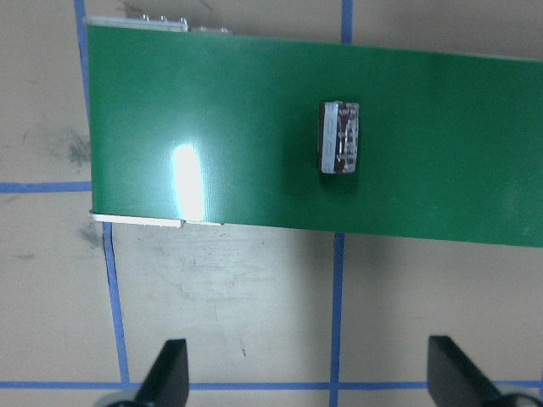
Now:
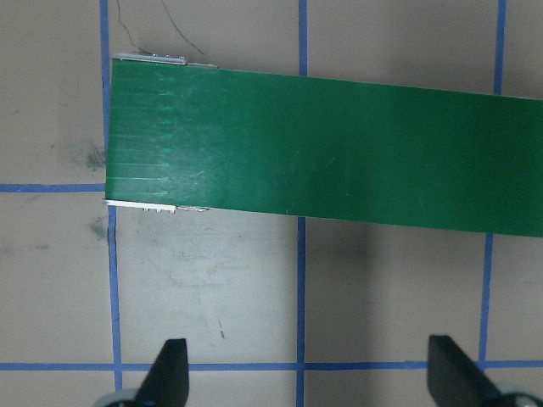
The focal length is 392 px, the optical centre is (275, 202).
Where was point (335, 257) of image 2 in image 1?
[379, 267]
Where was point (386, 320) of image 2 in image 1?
hidden
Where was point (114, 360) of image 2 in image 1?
[121, 380]
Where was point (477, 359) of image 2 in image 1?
[540, 378]
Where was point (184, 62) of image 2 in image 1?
[186, 27]
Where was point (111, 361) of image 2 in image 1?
[118, 380]
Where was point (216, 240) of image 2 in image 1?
[234, 248]
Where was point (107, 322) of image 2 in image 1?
[110, 340]
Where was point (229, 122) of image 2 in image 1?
[249, 110]
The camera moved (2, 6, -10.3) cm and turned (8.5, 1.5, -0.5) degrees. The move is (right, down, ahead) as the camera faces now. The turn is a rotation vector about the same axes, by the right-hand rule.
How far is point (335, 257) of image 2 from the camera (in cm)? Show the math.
Same point in image 1: (379, 267)
Lens distortion: small
With the camera's turn undone = (379, 267) rotated by (-8.5, -1.5, 0.5) degrees = (371, 329)
Shift in y = 329 − 257 = 72 px
Pixels from centre = 329 − 202 = 127 px
Depth = (focal length × move down − pixels from centre × move ahead) ÷ shift = (392 × 6 − 127 × (-10.3)) ÷ 72 = (2352 − (-1308.1)) ÷ 72 = 3660.1 ÷ 72 = 50.8 cm
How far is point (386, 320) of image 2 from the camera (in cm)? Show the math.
Same point in image 1: hidden, so can't triangulate
Depth by eye ≈ 51.3 cm
